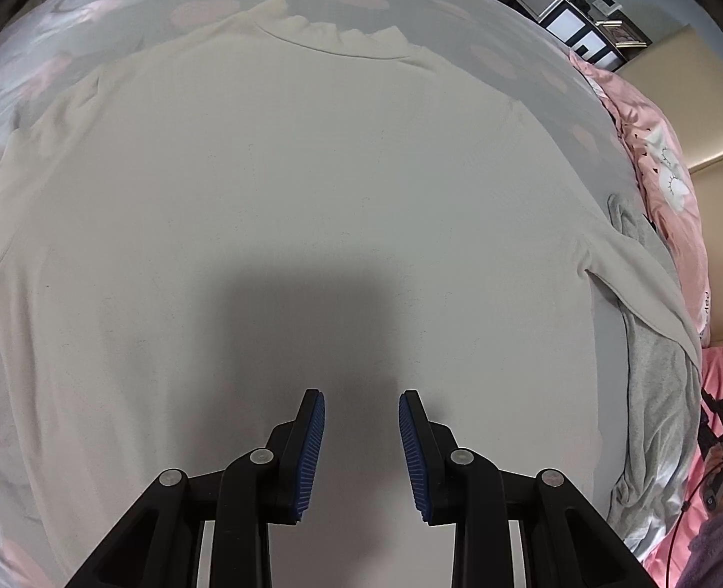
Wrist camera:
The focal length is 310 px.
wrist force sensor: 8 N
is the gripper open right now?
yes, it's open
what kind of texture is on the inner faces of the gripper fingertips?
fine ridges
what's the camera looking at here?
A pale long-sleeved top laid out flat on a bed, with two black gripper fingers over it and some pink and grey fabric off to the right.
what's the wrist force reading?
8 N
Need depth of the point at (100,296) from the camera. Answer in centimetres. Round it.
The depth is 11 cm.
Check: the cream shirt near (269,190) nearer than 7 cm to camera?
no
